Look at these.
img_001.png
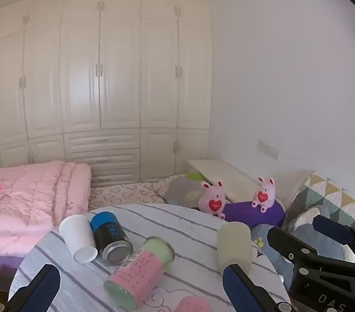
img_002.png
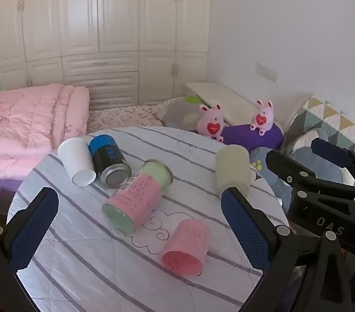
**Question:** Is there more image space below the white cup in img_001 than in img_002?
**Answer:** no

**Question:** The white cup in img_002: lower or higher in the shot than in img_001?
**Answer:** higher

